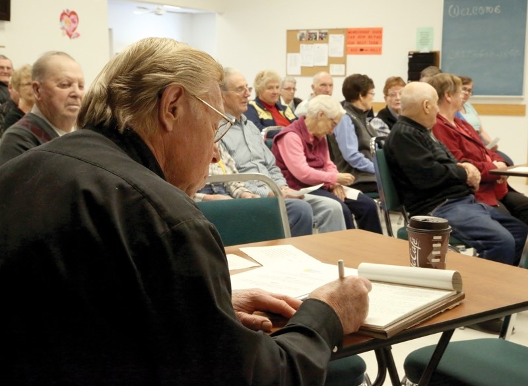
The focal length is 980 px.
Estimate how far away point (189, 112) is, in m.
1.650
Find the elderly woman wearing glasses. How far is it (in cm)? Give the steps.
Location: (317, 162)
Endpoints: (296, 120), (366, 230)
Span in pixels = sqrt((366 - 296)^2 + (230 - 120)^2) = 130 px
True span: about 58.4 cm
Depth = focal length * true span / span in pixels = 980 * 58.4 / 130 = 440.2 cm
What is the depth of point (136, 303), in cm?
145.9
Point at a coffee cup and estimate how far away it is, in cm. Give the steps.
Location: (428, 241)
Endpoints: (426, 215), (429, 268)
Span in pixels = sqrt((429 - 426)^2 + (268 - 215)^2) = 53 px
True span: about 11.0 cm
Depth = focal length * true span / span in pixels = 980 * 11.0 / 53 = 203.4 cm
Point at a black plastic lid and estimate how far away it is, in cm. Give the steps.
Location: (428, 223)
Endpoints: (409, 221), (449, 224)
Span in pixels = sqrt((449 - 409)^2 + (224 - 221)^2) = 40 px
True span: about 8.4 cm
Depth = focal length * true span / span in pixels = 980 * 8.4 / 40 = 205.8 cm
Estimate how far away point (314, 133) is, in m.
4.419
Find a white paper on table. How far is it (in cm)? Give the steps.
Location: (289, 278)
Endpoints: (231, 282), (356, 273)
Span in pixels = sqrt((356 - 231)^2 + (282 - 273)^2) = 125 px
True span: about 26.0 cm
Depth = focal length * true span / span in pixels = 980 * 26.0 / 125 = 203.8 cm
